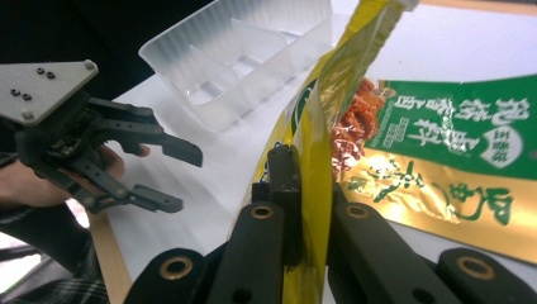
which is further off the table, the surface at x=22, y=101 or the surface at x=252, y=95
surface at x=22, y=101
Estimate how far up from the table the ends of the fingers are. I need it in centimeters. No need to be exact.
13
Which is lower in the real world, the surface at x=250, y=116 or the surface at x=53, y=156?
surface at x=250, y=116
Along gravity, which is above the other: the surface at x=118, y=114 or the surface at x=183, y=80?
surface at x=118, y=114
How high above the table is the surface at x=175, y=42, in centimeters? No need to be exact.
7
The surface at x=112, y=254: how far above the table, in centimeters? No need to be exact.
0
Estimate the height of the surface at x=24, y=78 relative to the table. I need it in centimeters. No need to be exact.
16
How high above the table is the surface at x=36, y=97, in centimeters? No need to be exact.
15
